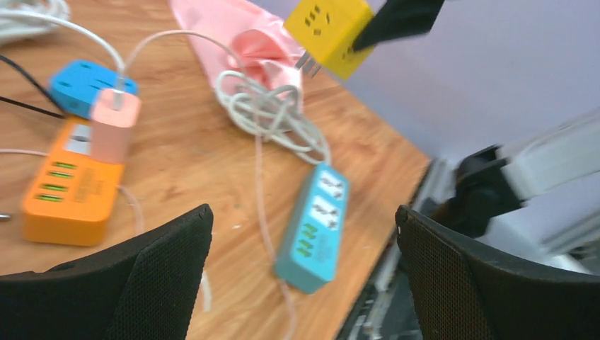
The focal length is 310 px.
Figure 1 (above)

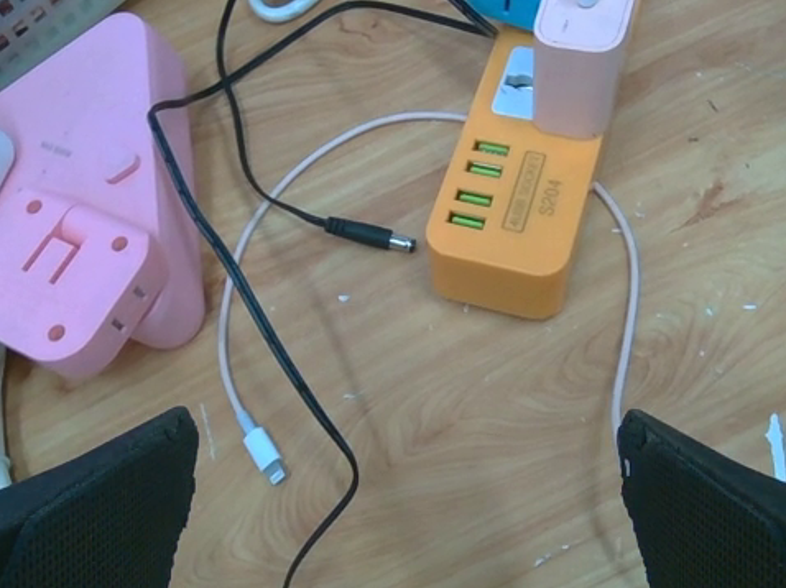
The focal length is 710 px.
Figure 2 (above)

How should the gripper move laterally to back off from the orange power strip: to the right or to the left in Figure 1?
right
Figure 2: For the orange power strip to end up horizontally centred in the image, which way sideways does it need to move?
left
